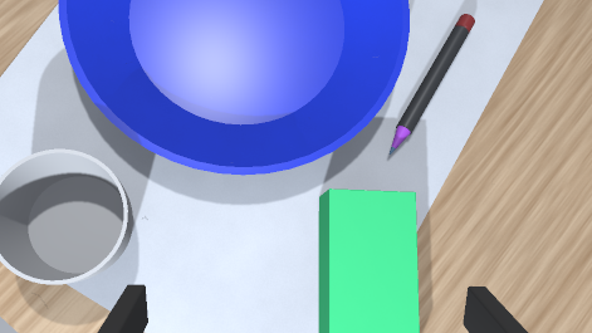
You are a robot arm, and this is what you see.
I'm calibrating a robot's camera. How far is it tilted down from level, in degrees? 74
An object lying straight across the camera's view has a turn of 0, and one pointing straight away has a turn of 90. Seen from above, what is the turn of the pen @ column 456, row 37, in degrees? 59
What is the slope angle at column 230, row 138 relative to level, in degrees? 32
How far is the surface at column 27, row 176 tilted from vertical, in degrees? 4
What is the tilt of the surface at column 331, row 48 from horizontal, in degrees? 0
